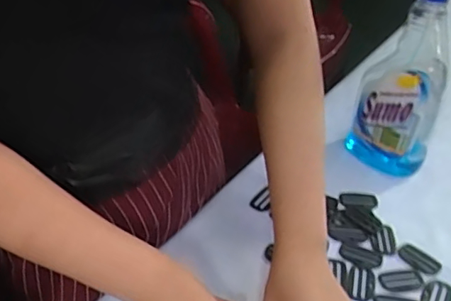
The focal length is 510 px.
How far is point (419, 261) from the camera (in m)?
0.560
